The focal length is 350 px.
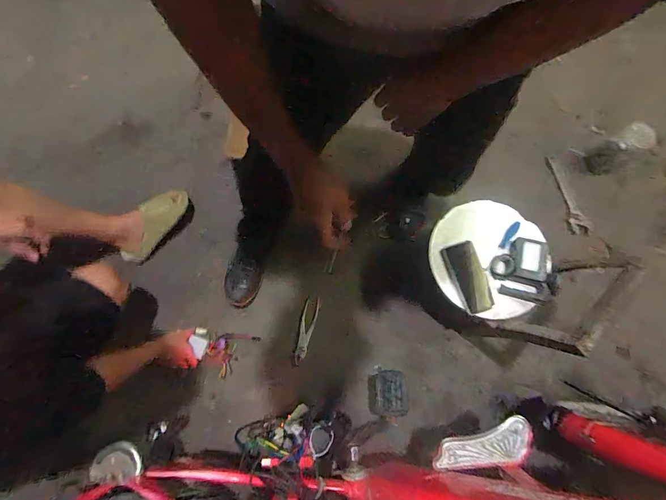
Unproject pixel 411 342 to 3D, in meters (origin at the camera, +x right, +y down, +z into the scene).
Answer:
(0.229, 0.269, 1.022)

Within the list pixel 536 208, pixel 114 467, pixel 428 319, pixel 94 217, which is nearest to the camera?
pixel 114 467

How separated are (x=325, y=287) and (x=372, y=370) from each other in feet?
0.866

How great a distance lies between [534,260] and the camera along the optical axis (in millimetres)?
795

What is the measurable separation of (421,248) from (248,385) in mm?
634

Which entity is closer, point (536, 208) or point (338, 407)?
point (338, 407)

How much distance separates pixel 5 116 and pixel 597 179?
6.366 ft

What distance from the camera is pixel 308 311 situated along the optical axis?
992mm

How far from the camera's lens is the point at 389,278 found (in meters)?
1.069

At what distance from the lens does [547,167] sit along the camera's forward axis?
118.3 centimetres

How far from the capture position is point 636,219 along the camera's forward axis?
4.243 feet

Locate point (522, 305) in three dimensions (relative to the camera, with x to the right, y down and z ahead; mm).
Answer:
(427, 124, 793)

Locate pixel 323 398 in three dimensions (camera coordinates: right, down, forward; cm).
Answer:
(-2.5, 38.7, 91.7)

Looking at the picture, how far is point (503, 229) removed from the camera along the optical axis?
852mm

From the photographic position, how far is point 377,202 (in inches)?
42.79

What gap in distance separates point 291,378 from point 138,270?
513 mm

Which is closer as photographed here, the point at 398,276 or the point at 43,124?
the point at 398,276

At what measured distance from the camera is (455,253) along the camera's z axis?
2.727ft

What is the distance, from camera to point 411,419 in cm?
94.9

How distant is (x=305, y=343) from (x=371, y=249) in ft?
1.117

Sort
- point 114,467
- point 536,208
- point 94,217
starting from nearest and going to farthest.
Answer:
point 114,467 → point 94,217 → point 536,208

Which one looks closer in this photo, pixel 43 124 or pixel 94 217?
pixel 94 217

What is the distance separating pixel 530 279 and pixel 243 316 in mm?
736
